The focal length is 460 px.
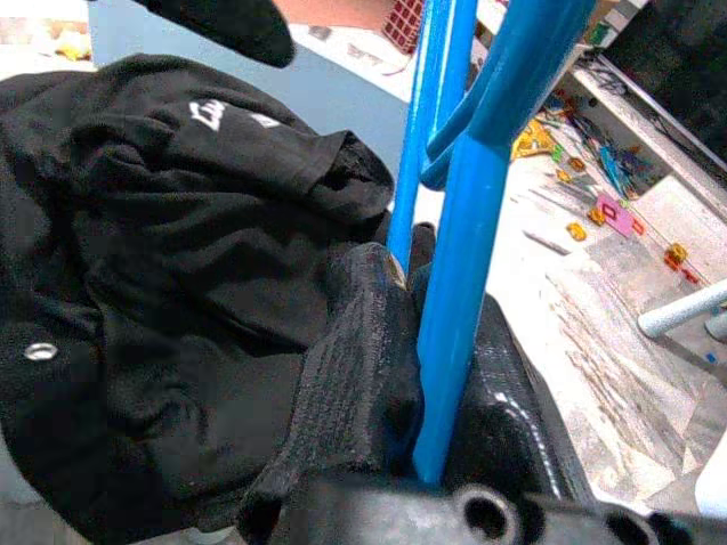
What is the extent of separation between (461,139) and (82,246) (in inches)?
9.44

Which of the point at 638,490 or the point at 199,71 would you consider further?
the point at 638,490

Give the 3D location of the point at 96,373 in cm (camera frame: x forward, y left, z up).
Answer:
(22.0, 12.6, -4.8)

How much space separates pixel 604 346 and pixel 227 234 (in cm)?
139.9

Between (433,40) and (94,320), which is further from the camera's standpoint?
(94,320)

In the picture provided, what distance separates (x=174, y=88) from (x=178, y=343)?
0.575ft

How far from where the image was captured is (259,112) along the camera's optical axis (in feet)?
1.173

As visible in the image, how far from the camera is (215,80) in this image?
34.7 cm

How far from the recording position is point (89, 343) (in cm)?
22.8

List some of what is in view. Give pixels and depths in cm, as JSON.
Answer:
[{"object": "blue bar", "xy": [459, 284], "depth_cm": 6.0}]

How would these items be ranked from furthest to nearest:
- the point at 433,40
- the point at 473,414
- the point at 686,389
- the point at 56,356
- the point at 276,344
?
the point at 686,389, the point at 276,344, the point at 56,356, the point at 433,40, the point at 473,414

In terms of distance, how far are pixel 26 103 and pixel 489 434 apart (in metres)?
0.326

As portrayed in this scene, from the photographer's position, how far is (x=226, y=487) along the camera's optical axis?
0.738 feet

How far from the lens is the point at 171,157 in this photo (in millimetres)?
256

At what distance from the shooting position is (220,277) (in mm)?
268

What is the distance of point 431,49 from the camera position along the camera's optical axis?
11.8 cm

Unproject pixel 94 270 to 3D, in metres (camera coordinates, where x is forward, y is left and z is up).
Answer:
(0.242, 0.139, 0.001)

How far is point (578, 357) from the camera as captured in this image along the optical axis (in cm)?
131.7
